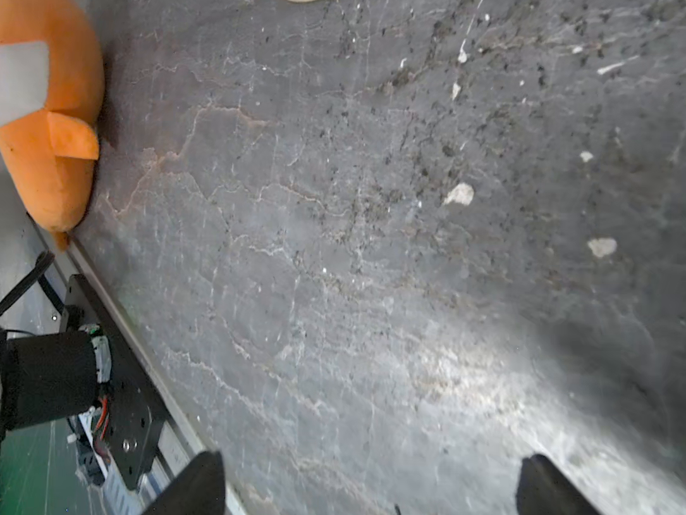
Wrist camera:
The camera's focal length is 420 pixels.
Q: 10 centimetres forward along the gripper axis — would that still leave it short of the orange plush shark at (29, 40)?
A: yes
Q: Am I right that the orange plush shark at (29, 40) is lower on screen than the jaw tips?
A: no
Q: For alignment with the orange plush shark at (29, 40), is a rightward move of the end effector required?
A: no
